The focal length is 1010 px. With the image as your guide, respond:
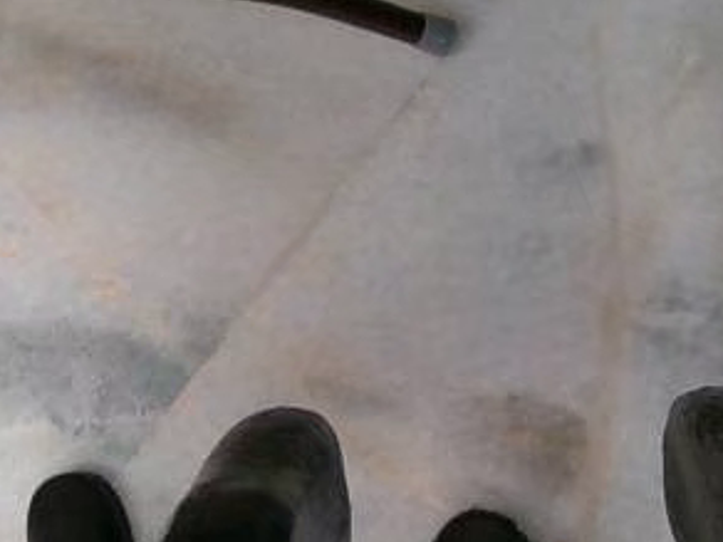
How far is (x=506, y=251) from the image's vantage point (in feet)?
2.171

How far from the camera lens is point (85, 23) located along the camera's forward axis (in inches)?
28.81

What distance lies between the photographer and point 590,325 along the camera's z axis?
2.120 ft

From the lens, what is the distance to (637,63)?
0.668 meters

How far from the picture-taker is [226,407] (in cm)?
67.2

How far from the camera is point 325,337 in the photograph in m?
0.670

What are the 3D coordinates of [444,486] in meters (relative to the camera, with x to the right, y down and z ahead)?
(0.055, 0.142, 0.646)

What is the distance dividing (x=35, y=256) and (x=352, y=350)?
0.235 meters

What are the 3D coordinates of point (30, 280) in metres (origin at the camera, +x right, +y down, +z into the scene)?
(-0.230, 0.008, 0.709)

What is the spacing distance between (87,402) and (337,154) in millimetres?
240

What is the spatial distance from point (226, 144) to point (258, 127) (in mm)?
25

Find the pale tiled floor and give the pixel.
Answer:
(362, 189)

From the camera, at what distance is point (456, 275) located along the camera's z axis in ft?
2.179

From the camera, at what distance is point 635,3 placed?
67.4cm

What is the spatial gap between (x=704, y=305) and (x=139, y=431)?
384 millimetres
